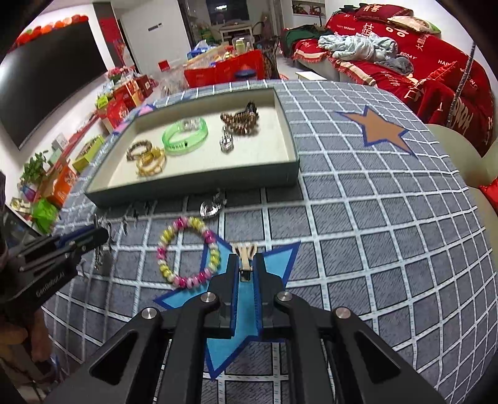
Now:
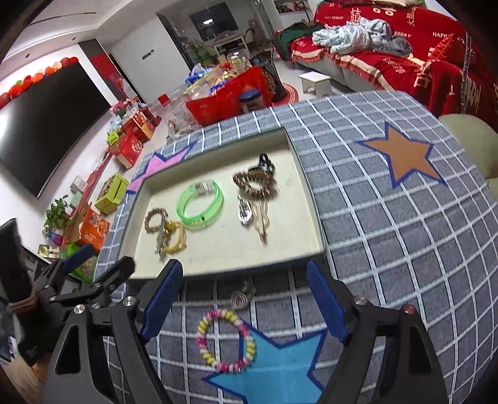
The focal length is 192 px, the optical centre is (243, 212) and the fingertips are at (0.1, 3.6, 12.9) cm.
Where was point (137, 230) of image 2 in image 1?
[117, 159]
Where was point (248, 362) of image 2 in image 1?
[211, 275]
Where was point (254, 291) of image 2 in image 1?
[225, 202]
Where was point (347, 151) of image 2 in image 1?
[326, 116]
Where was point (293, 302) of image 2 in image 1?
[264, 214]
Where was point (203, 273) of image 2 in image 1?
[176, 175]
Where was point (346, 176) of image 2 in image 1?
[322, 131]
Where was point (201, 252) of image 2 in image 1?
[178, 169]
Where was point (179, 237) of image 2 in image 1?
[158, 162]
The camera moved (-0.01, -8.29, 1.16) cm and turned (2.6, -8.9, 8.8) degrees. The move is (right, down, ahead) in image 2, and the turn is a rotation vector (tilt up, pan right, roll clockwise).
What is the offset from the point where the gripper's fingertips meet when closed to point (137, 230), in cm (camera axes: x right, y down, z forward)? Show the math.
In image 1: (117, 159)
Lens distortion: too large to triangulate
Depth by eye ≈ 30.8 cm
Right of the camera ≈ -19.3 cm
Down from the camera ≈ 3.2 cm
From the fingertips = (right, down, depth) - fingertips = (-19.3, 3.2, 30.8) - (0.1, 3.6, 12.9) = (-19.4, -0.4, 17.9) cm
Would closing now pinch that exact spot? no
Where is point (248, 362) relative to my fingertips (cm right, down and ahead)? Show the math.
In image 1: (211, 275)
Lens distortion: too large to triangulate
Depth by eye ≈ 14.3 cm
Right of the camera ≈ 0.5 cm
Down from the camera ≈ 14.5 cm
From the fingertips = (right, down, depth) - fingertips = (0.5, 14.5, 14.3) - (0.1, 3.6, 12.9) = (0.4, 10.9, 1.4) cm
Would closing now pinch that exact spot? no
